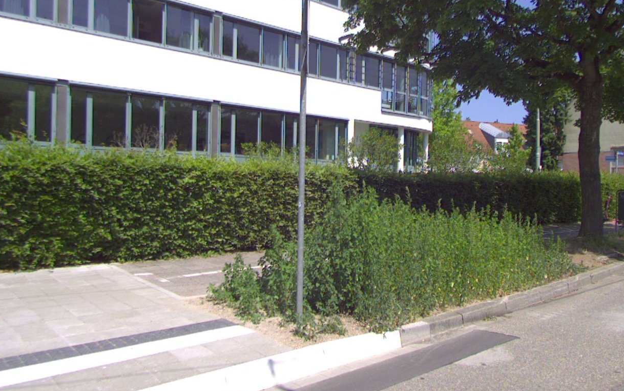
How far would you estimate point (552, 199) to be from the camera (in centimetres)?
1799

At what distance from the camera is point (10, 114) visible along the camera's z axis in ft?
60.5

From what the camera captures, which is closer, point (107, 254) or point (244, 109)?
point (107, 254)

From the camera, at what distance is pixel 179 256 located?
8.92 metres

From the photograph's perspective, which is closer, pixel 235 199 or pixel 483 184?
pixel 235 199

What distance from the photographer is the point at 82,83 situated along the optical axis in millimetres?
15190

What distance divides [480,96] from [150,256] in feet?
22.7

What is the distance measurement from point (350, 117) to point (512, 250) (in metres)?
15.7

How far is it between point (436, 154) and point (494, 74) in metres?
13.9

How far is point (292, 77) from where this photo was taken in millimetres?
20460

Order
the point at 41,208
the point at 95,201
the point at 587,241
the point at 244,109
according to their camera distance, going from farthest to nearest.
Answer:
the point at 244,109
the point at 587,241
the point at 95,201
the point at 41,208

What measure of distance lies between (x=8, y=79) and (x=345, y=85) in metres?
13.0

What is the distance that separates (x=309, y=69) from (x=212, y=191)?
468cm

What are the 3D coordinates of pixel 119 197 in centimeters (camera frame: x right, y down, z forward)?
(-313, 4, 824)

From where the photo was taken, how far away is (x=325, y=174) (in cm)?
1111

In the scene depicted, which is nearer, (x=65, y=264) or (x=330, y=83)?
(x=65, y=264)

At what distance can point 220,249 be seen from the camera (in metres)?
9.56

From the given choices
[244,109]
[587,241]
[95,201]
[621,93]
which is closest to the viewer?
[95,201]

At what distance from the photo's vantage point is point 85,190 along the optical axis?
7873mm

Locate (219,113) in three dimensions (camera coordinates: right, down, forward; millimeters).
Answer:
(-4070, -3432, 22067)

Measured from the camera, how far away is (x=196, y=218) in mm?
9229

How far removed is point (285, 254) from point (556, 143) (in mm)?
58306

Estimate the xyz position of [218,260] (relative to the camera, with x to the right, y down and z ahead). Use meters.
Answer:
(-1.63, 1.08, 8.85)
